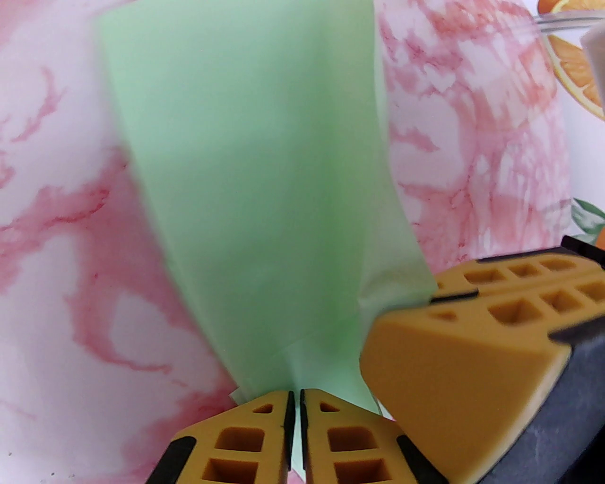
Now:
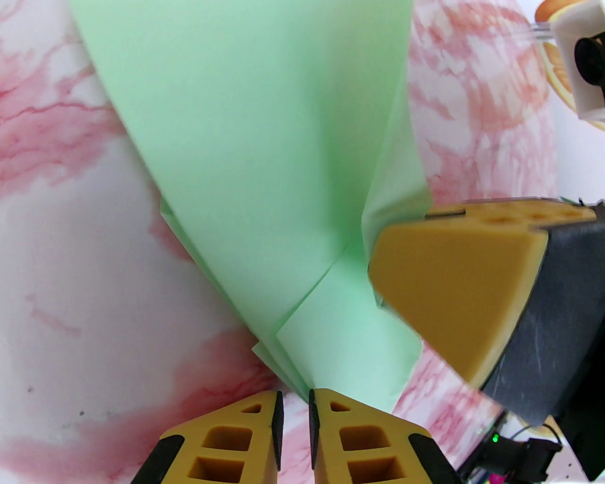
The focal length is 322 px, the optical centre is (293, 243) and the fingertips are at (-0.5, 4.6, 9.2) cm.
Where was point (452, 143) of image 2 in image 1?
[436, 179]
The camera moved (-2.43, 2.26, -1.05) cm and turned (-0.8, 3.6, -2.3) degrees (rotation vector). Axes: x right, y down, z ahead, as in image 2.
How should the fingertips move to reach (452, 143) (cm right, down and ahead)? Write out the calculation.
Same point in image 1: (436, 179)
Lens distortion: too large to triangulate
Estimated depth ≈ 13.7 cm
Right of the camera ≈ 7.8 cm
Down from the camera ≈ -4.9 cm
From the fingertips = (right, down, depth) − fingertips = (7.8, -4.9, 13.7) − (-0.5, 4.6, 9.2) = (8.3, -9.5, 4.5) cm
Between the fingers? no
